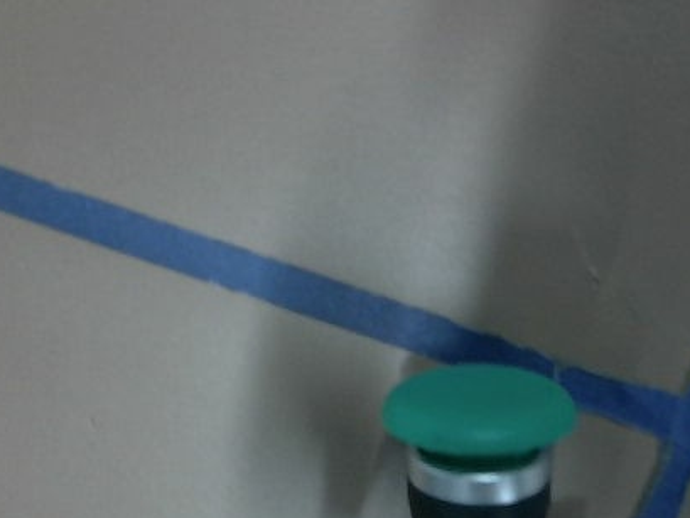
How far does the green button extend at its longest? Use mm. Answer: approximately 37 mm
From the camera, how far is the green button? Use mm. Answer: approximately 149 mm
